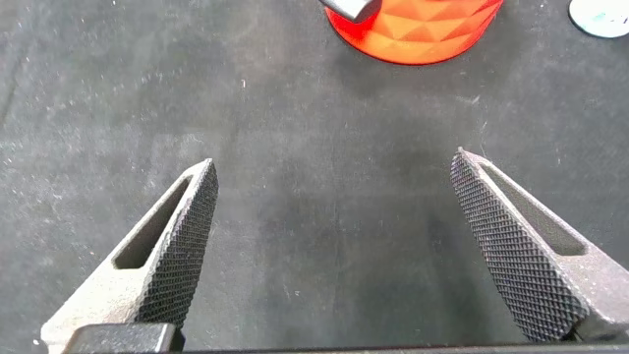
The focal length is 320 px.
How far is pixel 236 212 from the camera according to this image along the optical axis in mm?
193

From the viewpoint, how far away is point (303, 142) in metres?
0.211

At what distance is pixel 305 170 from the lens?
20.4 cm

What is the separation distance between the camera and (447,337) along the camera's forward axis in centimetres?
17.0

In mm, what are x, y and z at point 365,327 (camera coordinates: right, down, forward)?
(31, 83, 172)

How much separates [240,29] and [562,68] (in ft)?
0.815

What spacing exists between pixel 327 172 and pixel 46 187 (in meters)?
0.176

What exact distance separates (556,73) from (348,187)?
0.187 metres

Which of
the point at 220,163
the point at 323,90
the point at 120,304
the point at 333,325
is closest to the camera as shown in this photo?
the point at 120,304

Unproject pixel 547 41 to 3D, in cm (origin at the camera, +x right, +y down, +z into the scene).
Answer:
(19.0, -10.6, 24.9)

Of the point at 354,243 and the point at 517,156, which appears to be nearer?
the point at 354,243

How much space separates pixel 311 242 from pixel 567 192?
16.9 centimetres

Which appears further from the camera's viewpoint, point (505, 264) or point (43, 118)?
point (43, 118)

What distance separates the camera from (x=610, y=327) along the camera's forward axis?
6.5 centimetres

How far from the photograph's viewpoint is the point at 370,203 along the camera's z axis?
0.648 feet

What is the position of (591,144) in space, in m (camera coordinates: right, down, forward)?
(0.194, -0.022, 0.216)

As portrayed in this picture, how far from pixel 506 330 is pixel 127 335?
0.623 feet

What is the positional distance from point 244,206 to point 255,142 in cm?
4.5

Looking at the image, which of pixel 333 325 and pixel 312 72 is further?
pixel 312 72

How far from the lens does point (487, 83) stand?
23.2 cm

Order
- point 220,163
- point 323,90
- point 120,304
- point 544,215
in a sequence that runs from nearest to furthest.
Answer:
point 120,304 < point 544,215 < point 220,163 < point 323,90

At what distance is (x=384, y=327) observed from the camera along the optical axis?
0.172 m

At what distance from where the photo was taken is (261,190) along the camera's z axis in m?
0.199
